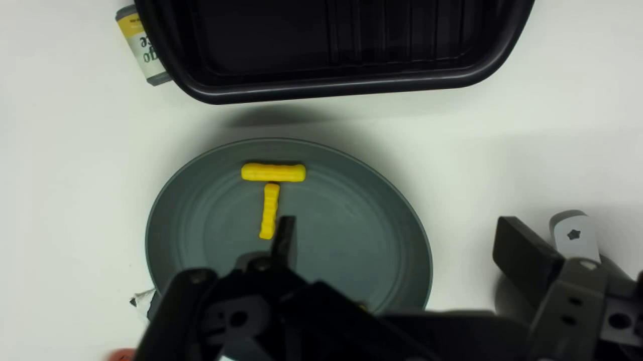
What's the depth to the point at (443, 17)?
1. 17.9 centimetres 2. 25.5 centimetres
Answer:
2. 25.5 centimetres
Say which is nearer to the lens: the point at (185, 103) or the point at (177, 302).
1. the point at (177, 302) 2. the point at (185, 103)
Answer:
1. the point at (177, 302)
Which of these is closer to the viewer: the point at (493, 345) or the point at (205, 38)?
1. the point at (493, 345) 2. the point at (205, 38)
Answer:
1. the point at (493, 345)
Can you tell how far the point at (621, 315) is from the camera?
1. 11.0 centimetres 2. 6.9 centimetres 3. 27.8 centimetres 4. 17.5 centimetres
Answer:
1. 11.0 centimetres
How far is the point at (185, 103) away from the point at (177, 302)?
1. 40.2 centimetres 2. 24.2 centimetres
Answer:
2. 24.2 centimetres
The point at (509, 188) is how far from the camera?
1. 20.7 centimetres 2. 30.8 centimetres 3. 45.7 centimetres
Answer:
2. 30.8 centimetres
